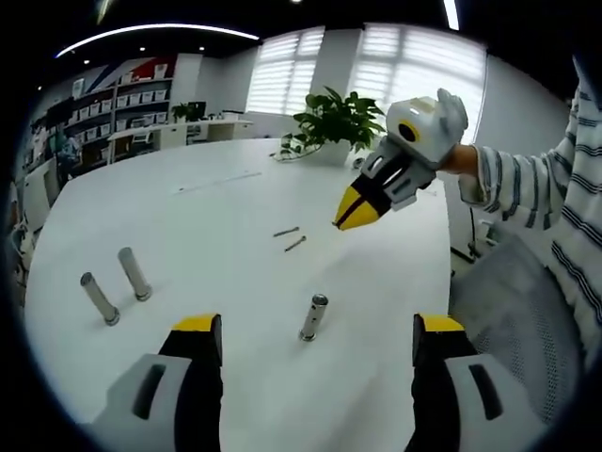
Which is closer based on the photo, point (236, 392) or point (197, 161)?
point (236, 392)

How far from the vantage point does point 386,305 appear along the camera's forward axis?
0.243 meters

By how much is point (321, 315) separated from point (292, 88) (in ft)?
11.723

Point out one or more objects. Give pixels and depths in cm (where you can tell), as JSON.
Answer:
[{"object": "plant", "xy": [339, 112], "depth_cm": 73.7}, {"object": "striped sleeve", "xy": [527, 179]}, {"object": "white table", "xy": [215, 216], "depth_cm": 34.1}]

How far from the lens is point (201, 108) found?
2639mm

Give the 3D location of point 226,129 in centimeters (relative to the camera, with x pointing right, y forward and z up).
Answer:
(-147.8, 284.7, 171.0)

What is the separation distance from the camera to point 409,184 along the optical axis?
201 mm

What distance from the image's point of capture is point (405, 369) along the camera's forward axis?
16.2 cm

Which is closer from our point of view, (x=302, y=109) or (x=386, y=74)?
(x=386, y=74)

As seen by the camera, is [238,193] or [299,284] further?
[238,193]

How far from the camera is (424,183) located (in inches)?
7.58

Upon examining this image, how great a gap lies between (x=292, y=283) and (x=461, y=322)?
0.914ft

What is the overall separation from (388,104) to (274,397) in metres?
2.686

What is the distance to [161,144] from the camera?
1920mm

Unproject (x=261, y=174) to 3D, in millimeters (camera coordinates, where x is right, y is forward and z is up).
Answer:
(-155, 575, 168)

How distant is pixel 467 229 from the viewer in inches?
71.50

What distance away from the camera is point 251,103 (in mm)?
3341

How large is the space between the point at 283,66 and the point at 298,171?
3407mm
